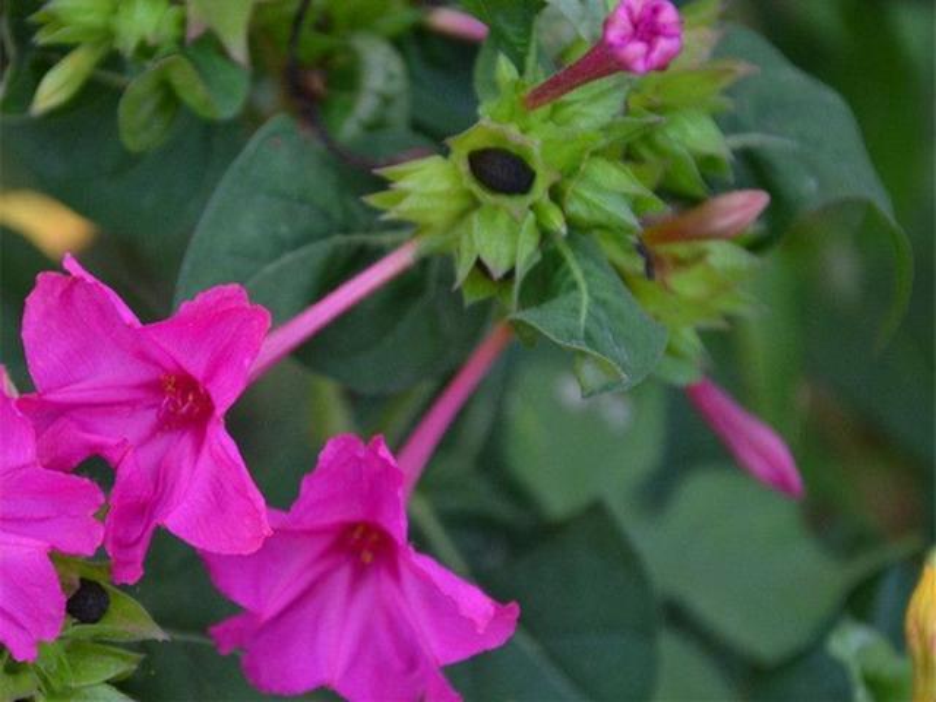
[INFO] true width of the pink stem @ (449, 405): 0.1 inches
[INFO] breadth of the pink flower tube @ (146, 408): 1.3 inches
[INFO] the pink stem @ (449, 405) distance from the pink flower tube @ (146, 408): 1.9 inches
